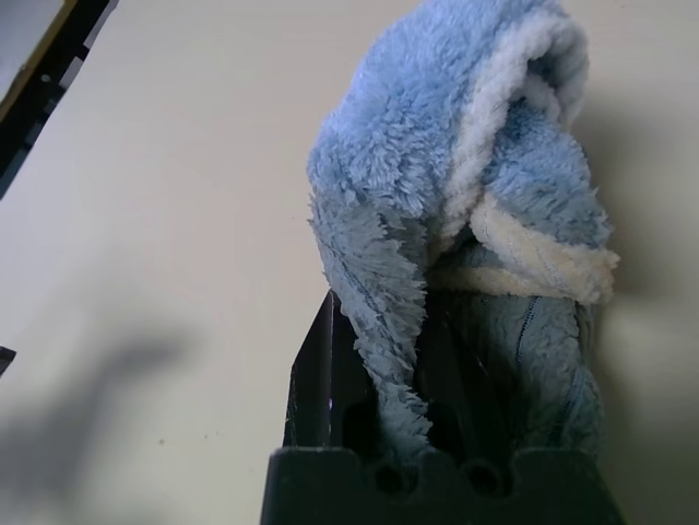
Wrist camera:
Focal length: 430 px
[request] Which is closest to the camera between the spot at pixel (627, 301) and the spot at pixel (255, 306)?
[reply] The spot at pixel (627, 301).
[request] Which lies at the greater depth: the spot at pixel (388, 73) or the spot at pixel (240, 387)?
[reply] The spot at pixel (240, 387).
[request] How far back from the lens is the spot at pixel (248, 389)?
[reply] 6.4 in.
